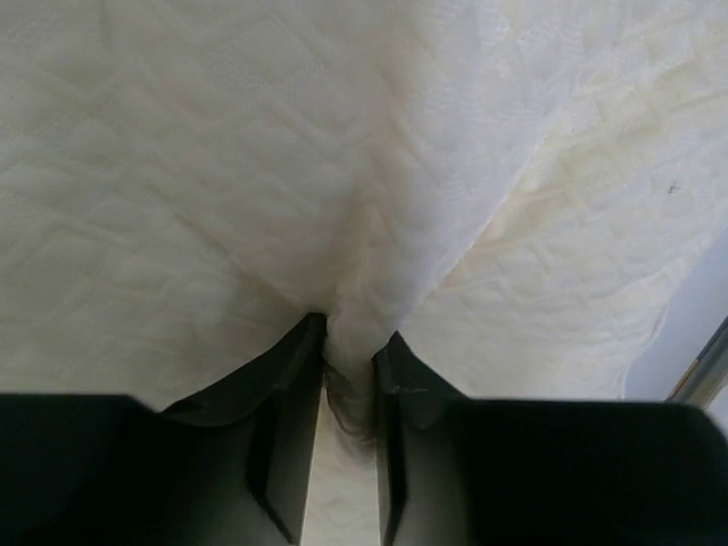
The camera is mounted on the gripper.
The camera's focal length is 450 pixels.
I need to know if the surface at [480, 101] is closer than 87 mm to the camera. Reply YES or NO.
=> NO
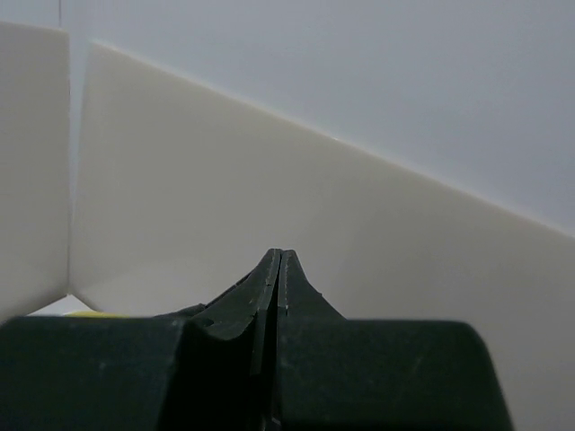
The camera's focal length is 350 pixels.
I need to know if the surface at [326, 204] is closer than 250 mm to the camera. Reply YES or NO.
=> NO
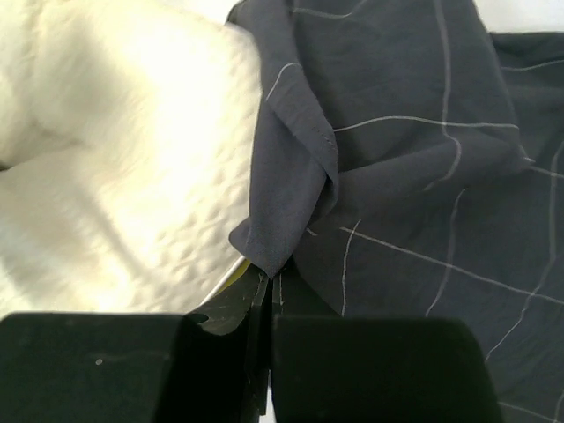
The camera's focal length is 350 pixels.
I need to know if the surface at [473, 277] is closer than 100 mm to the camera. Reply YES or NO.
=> NO
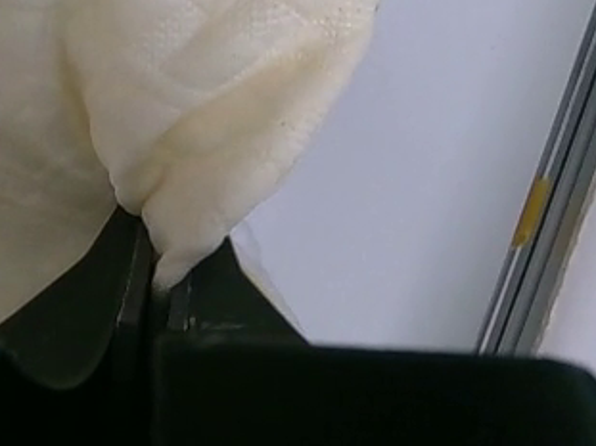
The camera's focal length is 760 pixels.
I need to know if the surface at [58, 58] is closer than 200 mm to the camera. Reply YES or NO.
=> YES
